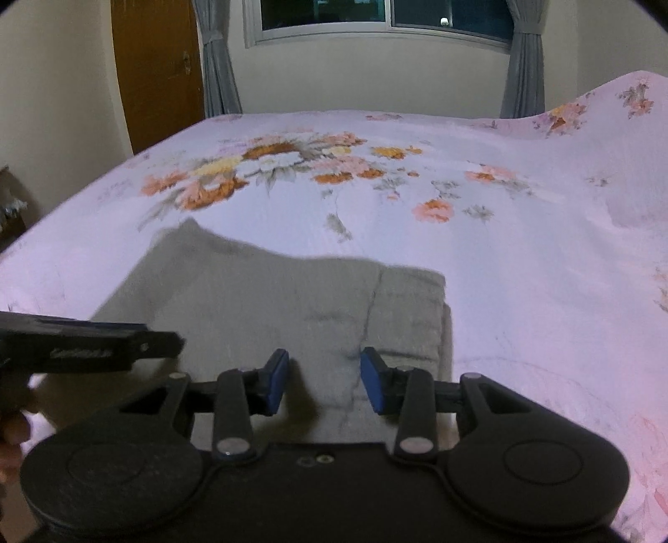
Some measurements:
[INFO] closer: pixel x=262, y=59 or pixel x=307, y=310: Pixel x=307, y=310
[INFO] brown wooden door position in the image: x=153, y=71
